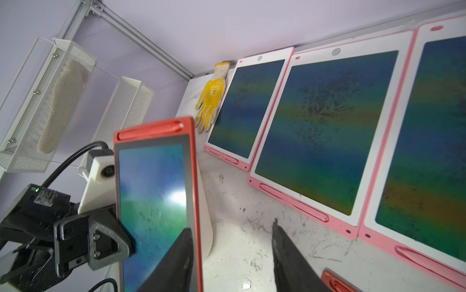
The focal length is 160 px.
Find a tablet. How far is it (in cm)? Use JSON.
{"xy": [237, 131], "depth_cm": 41.7}
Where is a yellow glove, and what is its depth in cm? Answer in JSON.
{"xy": [212, 92], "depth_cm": 55.2}
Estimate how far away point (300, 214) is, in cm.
26.1
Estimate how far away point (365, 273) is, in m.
0.193
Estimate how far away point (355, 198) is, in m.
0.218
